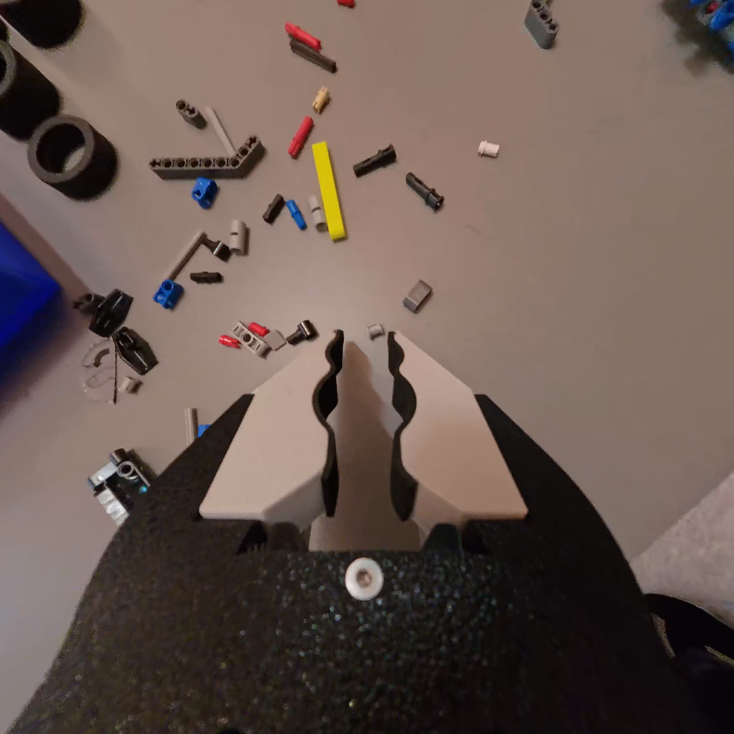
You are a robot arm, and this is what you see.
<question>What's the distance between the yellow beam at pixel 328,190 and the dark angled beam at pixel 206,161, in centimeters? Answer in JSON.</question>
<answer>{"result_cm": 7.4}</answer>
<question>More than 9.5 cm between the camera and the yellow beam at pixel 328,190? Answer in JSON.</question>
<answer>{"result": true}</answer>
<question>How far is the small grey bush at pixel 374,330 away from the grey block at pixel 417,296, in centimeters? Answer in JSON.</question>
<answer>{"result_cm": 2.8}</answer>
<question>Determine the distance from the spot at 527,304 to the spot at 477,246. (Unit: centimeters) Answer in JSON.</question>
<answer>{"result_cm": 4.0}</answer>
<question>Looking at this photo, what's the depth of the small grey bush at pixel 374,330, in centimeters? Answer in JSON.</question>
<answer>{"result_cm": 16.0}</answer>
